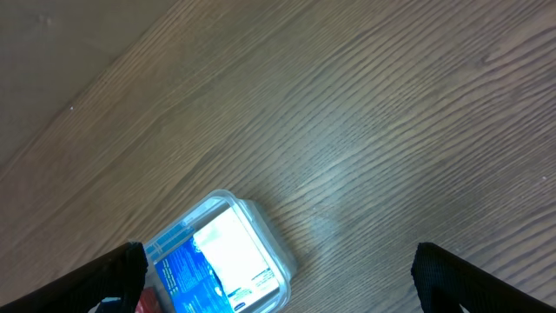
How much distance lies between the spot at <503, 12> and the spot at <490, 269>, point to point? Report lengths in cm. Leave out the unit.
29
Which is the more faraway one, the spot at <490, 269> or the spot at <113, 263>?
spot at <490, 269>
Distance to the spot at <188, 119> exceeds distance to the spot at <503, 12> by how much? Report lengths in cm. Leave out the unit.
11
